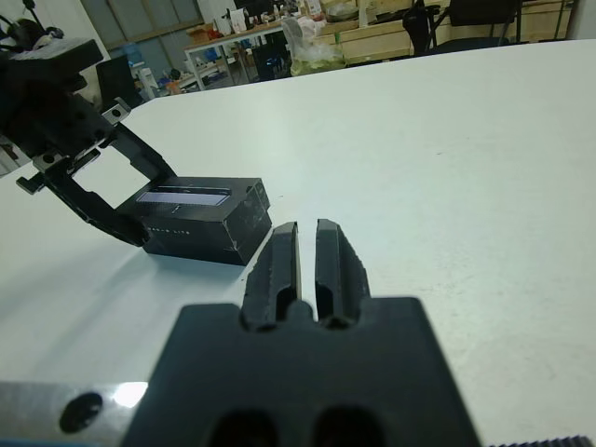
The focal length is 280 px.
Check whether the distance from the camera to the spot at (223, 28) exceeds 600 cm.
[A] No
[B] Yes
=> [A]
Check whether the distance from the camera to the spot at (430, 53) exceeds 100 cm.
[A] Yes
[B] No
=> [A]
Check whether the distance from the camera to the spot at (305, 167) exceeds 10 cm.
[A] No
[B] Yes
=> [B]
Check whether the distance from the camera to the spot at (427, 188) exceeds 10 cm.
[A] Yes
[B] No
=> [A]
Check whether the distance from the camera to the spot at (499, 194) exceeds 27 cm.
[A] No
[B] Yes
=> [A]
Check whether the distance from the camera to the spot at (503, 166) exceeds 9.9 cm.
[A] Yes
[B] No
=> [A]
